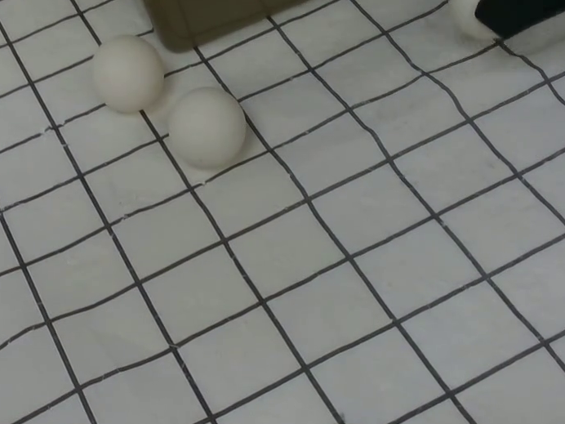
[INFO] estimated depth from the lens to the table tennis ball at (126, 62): 15.7 inches
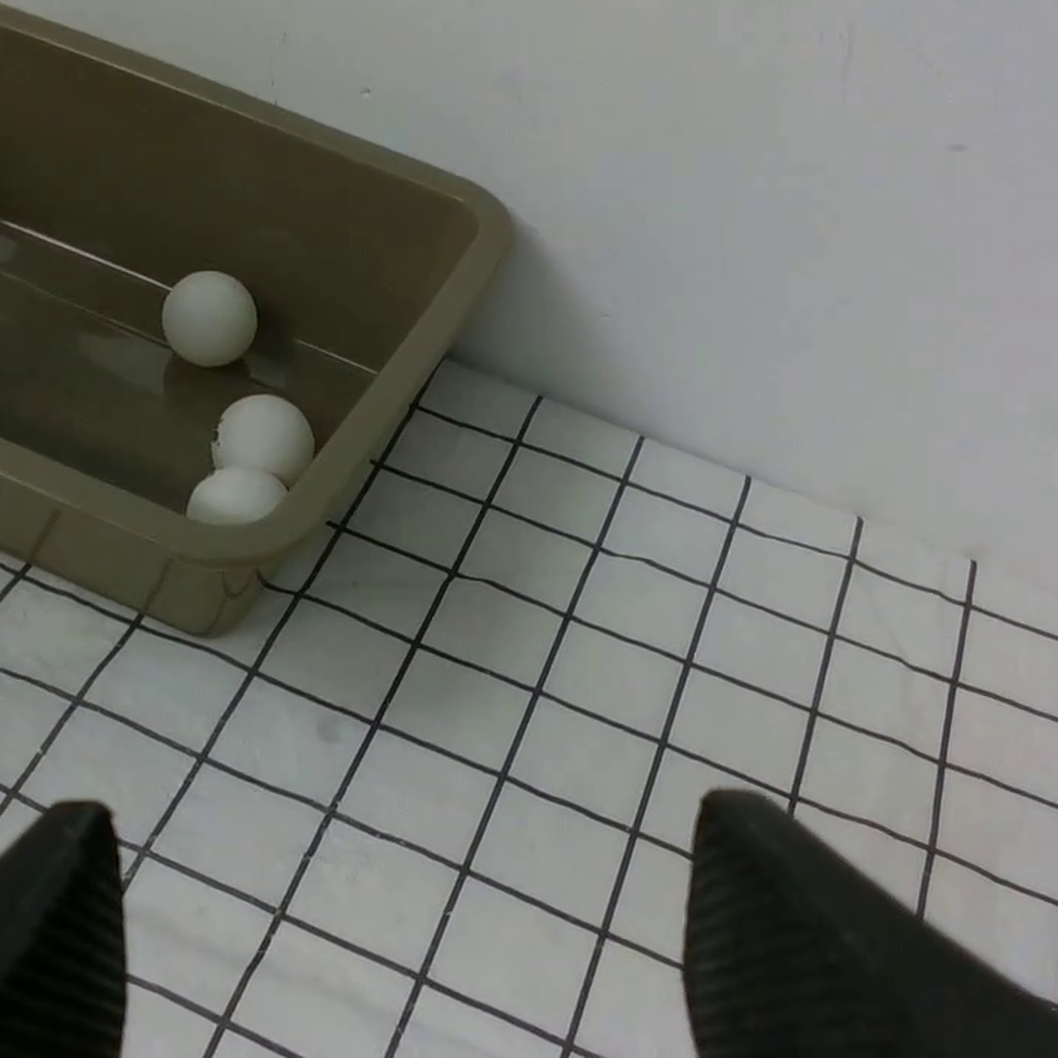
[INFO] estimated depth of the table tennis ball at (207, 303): 22.1 inches
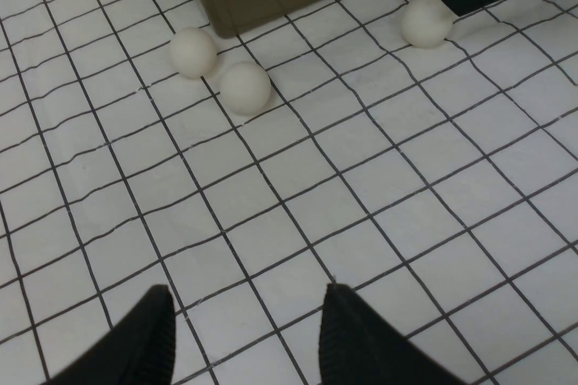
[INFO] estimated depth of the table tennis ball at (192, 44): 15.7 inches
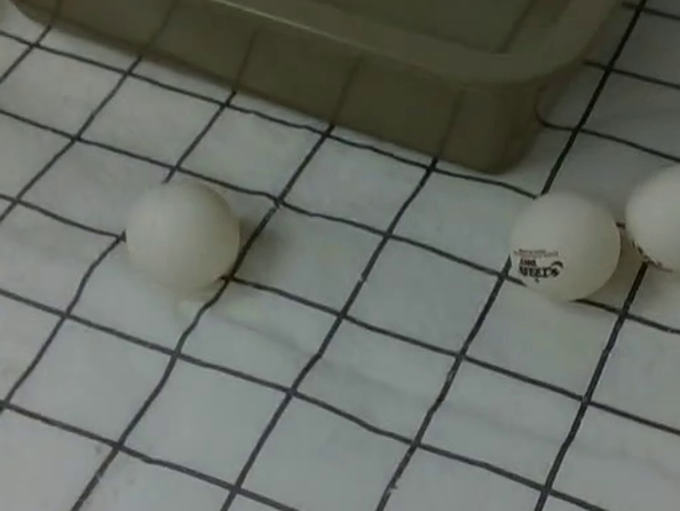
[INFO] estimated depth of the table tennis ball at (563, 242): 16.5 inches
